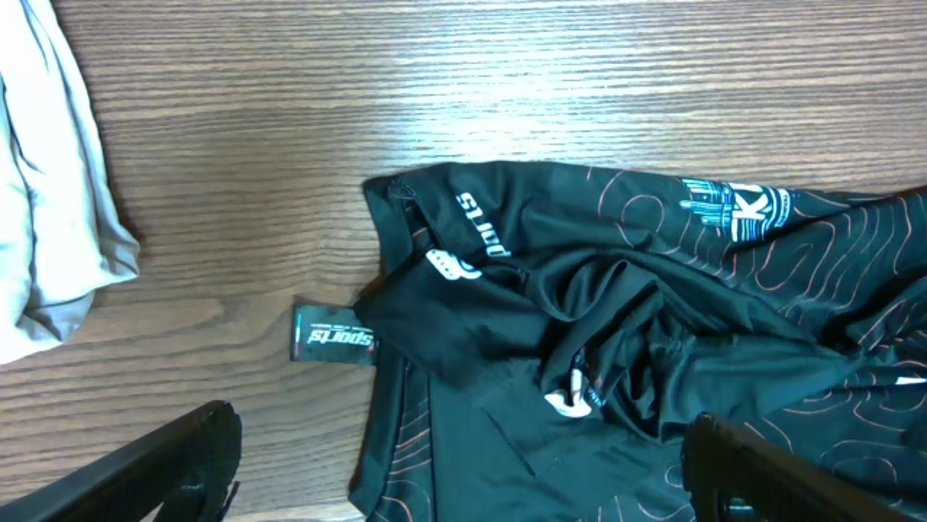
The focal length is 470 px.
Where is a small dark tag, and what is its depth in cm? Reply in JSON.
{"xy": [333, 340], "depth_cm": 24.6}
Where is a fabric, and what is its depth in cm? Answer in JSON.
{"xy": [68, 248], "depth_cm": 19.0}
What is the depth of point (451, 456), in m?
0.262
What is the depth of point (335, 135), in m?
0.229
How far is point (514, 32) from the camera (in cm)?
23.2
